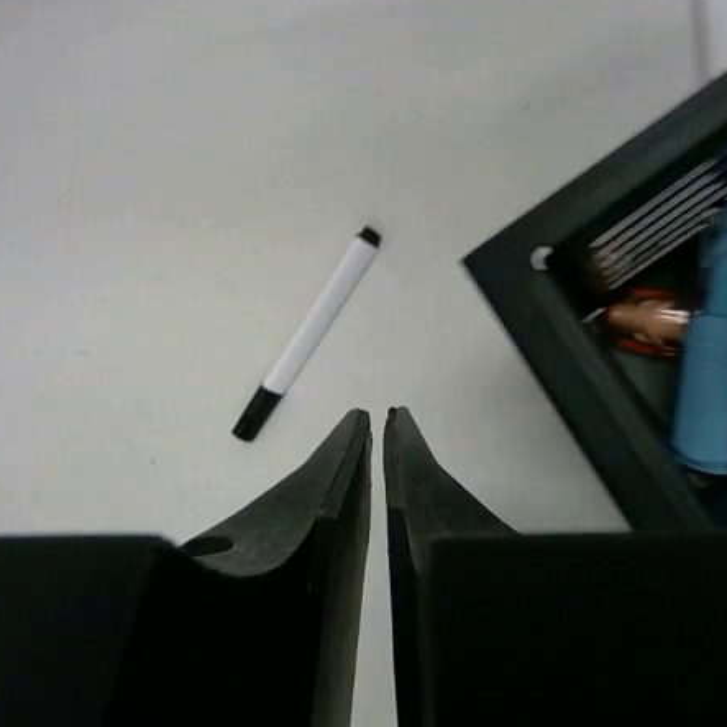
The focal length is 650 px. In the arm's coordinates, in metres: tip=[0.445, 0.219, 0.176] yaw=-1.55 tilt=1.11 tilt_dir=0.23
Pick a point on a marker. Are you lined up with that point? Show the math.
Marker: pixel (360, 255)
Spot straight below the gripper: (519, 441)
Error right in the image: about -0.071 m
Error up in the image: about 0.090 m
Image right, in the arm's axes = (cos(yaw), sin(yaw)) = (cos(-1.55), sin(-1.55)) = (0.021, -1.000)
Image up, in the arm's axes = (-sin(yaw), cos(yaw)) = (1.000, 0.021)
Move = error right * image right + error up * image up = -0.071 * (0.021, -1.000) + 0.090 * (1.000, 0.021) = (0.089, 0.073) m
New position = tip + move = (0.445, 0.219) + (0.089, 0.073) = (0.534, 0.292) m
Length of the move = sqrt(0.089^2 + 0.073^2) = 0.115 m
Lined up (within 0.02 m)? 0.115 >= 0.02, so no
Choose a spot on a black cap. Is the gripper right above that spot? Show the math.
Black cap: pixel (261, 406)
Spot straight below the gripper: (519, 441)
Error right in the image: about -0.126 m
Error up in the image: about 0.020 m
Image right, in the arm's axes = (cos(yaw), sin(yaw)) = (cos(-1.55), sin(-1.55)) = (0.021, -1.000)
Image up, in the arm's axes = (-sin(yaw), cos(yaw)) = (1.000, 0.021)
Move = error right * image right + error up * image up = -0.126 * (0.021, -1.000) + 0.020 * (1.000, 0.021) = (0.017, 0.126) m
New position = tip + move = (0.445, 0.219) + (0.017, 0.126) = (0.462, 0.345) m
Length of the move = sqrt(0.017^2 + 0.126^2) = 0.127 m
Lined up (within 0.02 m)? 0.127 >= 0.02, so no
